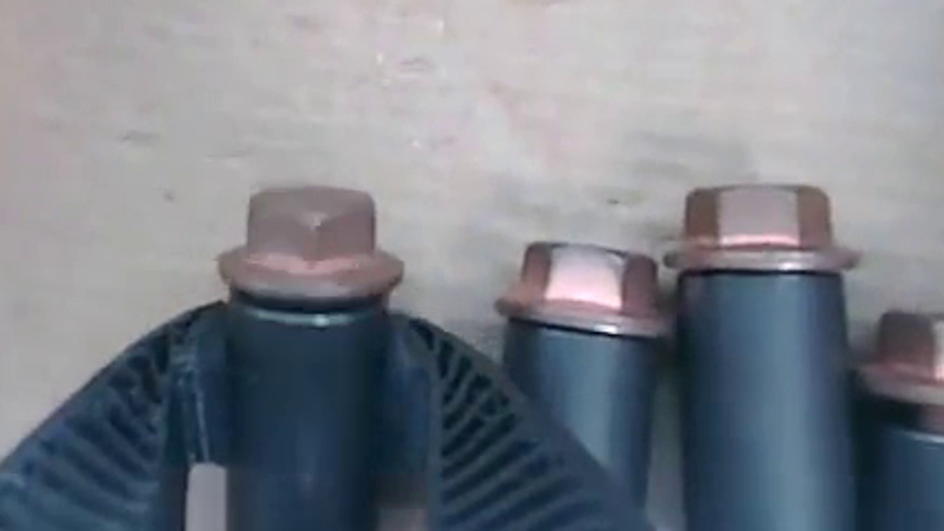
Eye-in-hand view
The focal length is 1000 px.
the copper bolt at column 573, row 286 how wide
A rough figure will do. My estimate is 0.01 meters.
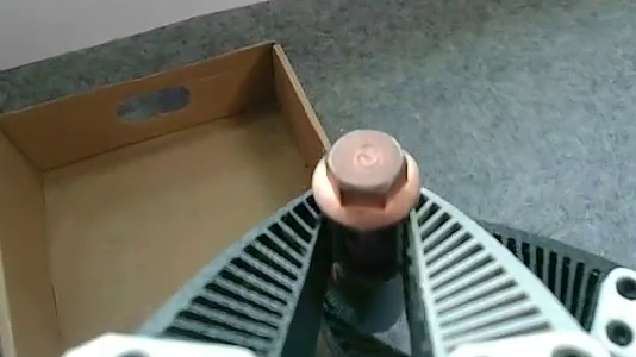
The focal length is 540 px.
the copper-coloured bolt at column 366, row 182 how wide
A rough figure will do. My estimate is 0.02 meters.
